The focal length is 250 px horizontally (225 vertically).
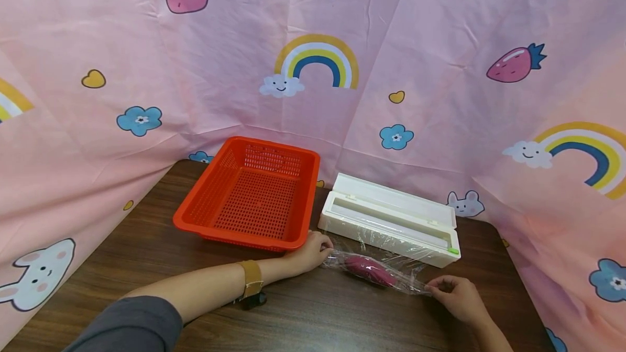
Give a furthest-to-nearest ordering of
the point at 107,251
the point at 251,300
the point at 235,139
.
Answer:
the point at 235,139
the point at 107,251
the point at 251,300

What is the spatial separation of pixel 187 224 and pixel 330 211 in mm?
311

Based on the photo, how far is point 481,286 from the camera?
67.0 centimetres

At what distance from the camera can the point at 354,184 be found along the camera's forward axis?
685 mm

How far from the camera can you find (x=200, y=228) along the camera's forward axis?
1.602 ft

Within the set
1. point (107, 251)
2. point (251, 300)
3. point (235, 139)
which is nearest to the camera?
point (251, 300)

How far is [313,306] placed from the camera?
515 mm

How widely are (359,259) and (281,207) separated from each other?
0.840 feet

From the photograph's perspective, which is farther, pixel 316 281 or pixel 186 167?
pixel 186 167

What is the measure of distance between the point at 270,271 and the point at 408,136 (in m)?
0.475

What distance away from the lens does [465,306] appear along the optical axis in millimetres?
473

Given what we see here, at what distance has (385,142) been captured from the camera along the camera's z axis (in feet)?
2.126

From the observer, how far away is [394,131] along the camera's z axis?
626 mm

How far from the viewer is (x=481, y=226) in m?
0.793

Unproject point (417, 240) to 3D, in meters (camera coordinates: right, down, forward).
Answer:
(0.248, 0.170, 0.596)

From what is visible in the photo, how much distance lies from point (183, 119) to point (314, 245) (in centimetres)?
43.7

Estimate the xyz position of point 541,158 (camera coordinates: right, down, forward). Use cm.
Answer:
(52.1, -4.3, 56.9)

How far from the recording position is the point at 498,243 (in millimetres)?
742

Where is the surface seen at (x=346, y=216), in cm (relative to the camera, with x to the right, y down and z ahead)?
(8.1, 11.1, 61.2)

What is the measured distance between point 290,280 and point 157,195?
1.368 feet

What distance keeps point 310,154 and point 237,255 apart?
35.3 centimetres

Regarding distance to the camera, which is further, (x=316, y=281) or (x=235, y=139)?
(x=235, y=139)

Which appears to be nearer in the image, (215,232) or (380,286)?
(215,232)
